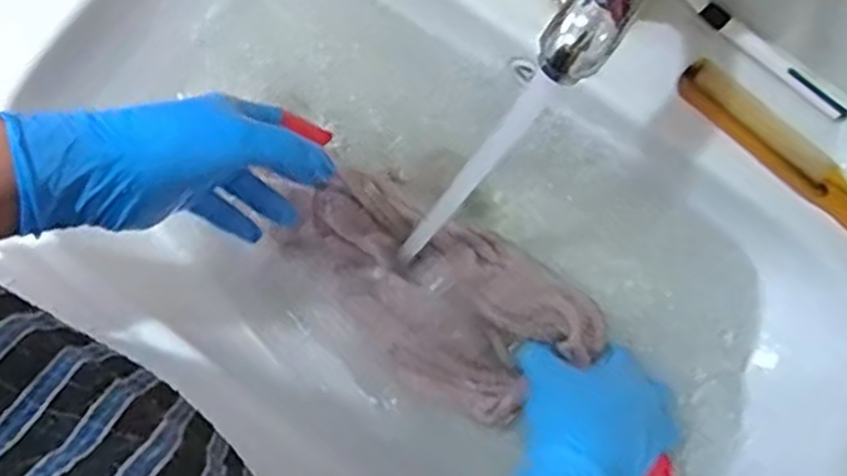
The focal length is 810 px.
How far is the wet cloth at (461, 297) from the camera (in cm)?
55.4
